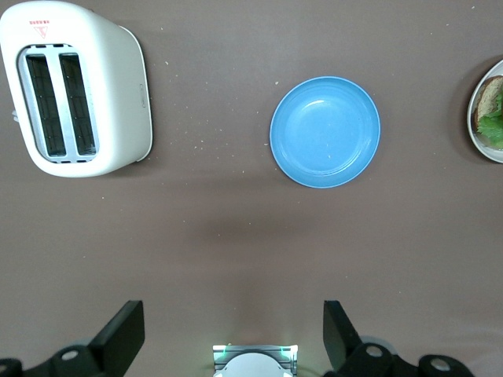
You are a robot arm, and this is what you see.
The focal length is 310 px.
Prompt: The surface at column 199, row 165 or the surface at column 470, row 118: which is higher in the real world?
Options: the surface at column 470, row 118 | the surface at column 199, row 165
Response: the surface at column 470, row 118

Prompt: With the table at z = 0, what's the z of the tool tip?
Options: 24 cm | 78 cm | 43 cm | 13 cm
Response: 43 cm

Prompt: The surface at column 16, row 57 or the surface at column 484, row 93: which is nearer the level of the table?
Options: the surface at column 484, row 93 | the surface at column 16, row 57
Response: the surface at column 484, row 93

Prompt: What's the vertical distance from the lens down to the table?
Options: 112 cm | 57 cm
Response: 57 cm

